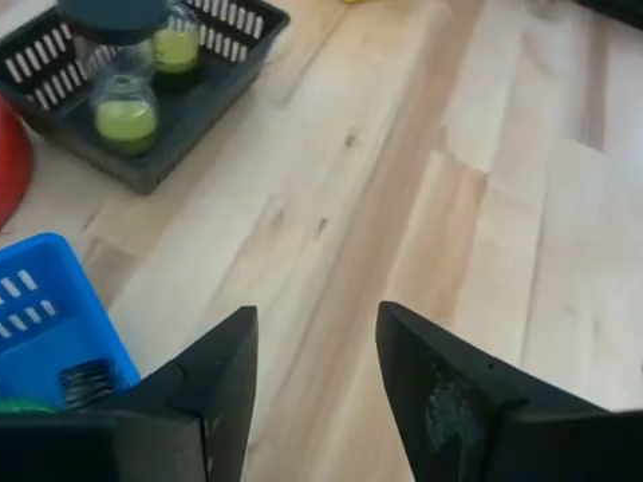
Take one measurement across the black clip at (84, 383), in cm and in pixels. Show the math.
True size ≈ 2.0 cm
Edges: (62, 391), (112, 375)
Size in the image = sqrt((112 - 62)^2 + (391 - 375)^2) = 52 px
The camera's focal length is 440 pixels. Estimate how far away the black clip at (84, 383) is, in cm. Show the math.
Depth = focal length * true size / size in the image = 440 * 2.0 / 52 = 16.9 cm
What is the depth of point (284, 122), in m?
0.307
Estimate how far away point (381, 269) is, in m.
0.264
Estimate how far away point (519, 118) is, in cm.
35.3
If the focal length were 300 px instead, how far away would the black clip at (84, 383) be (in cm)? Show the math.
Depth = focal length * true size / size in the image = 300 * 2.0 / 52 = 11.5 cm
